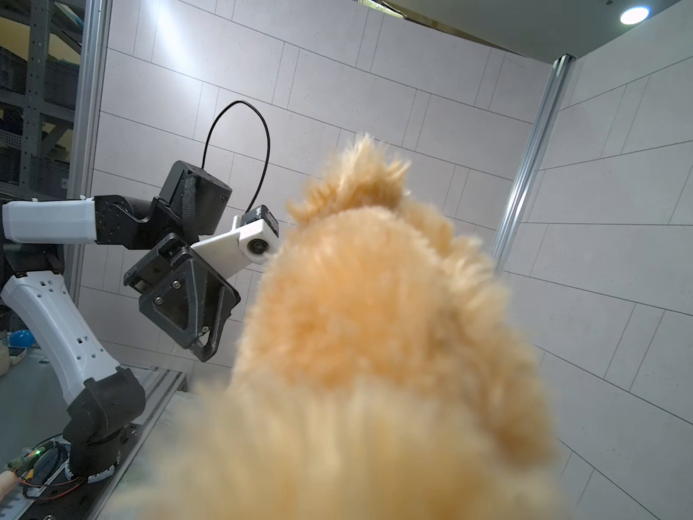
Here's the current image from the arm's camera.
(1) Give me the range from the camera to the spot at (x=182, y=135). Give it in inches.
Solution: About 25.9 inches
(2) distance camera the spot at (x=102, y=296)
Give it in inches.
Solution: About 25.5 inches
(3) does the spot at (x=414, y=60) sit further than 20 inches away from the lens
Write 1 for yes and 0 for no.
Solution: 1
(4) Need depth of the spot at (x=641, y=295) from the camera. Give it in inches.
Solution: About 21.1 inches
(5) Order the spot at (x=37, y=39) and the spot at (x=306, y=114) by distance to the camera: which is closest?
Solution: The spot at (x=306, y=114)
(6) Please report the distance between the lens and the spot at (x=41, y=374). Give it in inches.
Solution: About 21.0 inches
